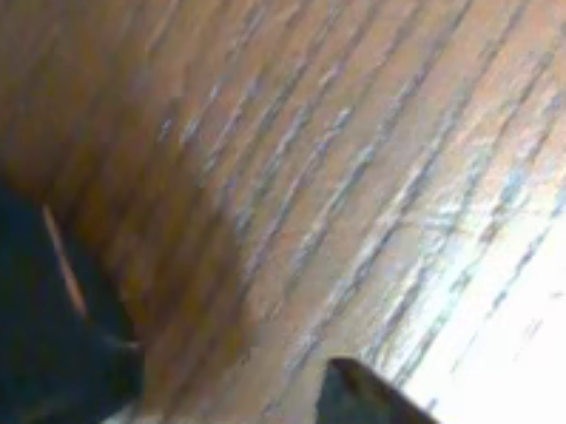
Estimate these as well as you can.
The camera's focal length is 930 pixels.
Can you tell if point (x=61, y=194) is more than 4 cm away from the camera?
yes

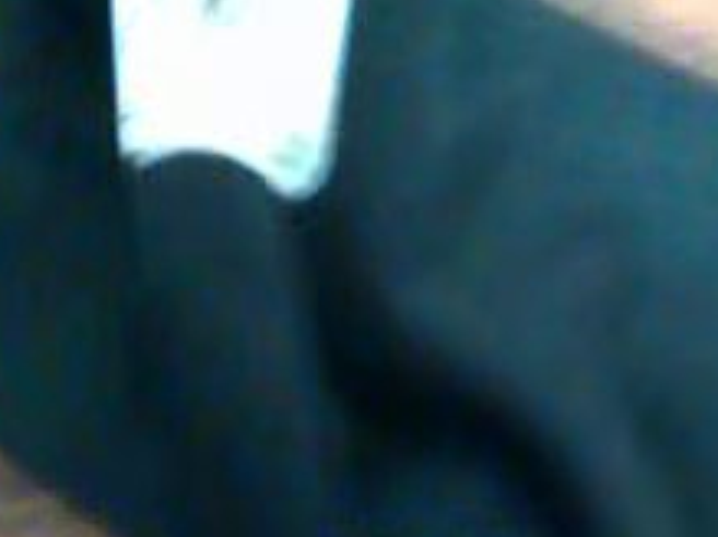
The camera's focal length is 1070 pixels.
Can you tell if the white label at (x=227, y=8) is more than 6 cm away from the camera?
yes

